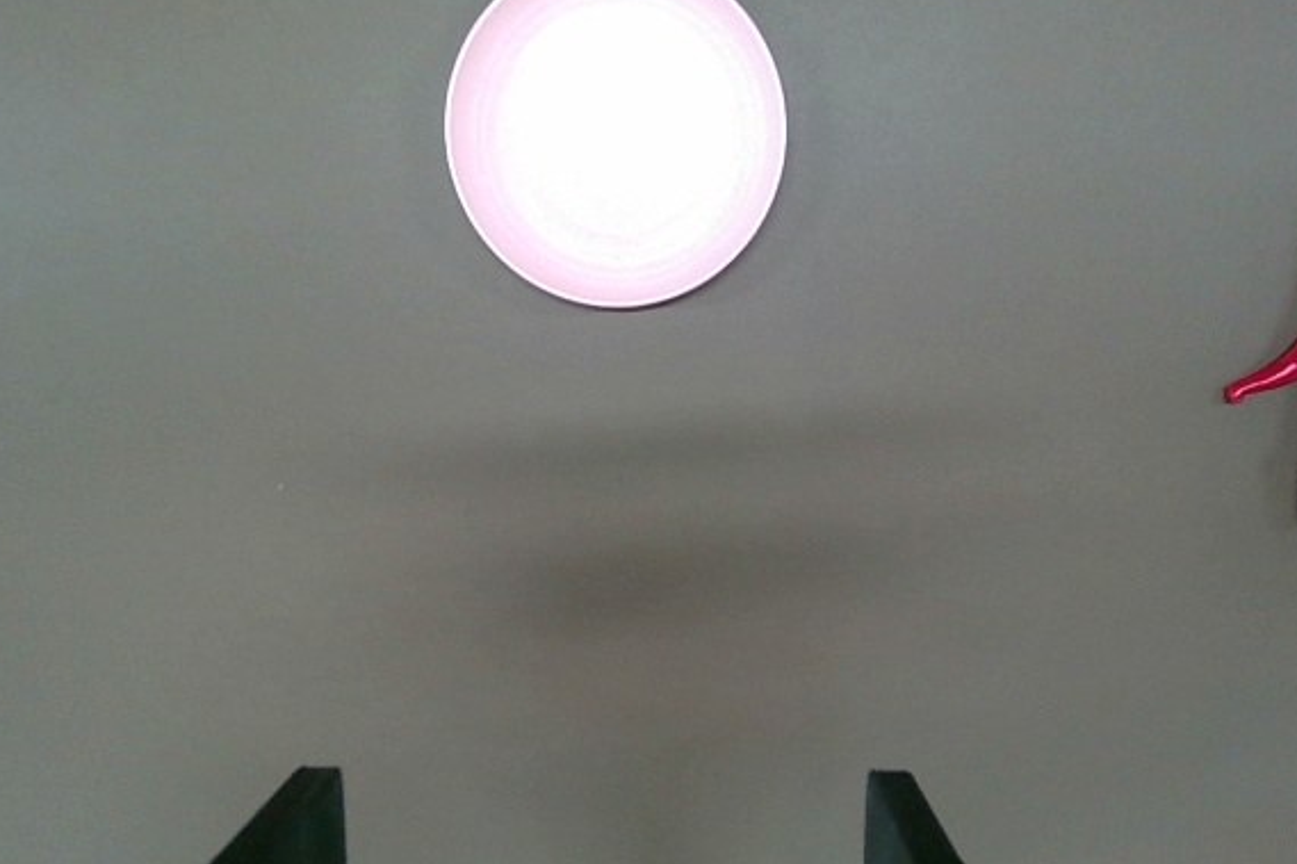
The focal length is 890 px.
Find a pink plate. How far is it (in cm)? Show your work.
Pixel: (614, 115)
Endpoints: (445, 127), (785, 127)
Apparent span = 785 − 445 = 340 px
Actual span ≈ 19.6 cm
Distance from the camera = focal length × actual span ÷ apparent span = 890 × 19.6 ÷ 340 = 51.3 cm
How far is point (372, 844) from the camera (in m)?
0.647
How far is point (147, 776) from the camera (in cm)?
63.8
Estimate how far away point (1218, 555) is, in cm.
58.2
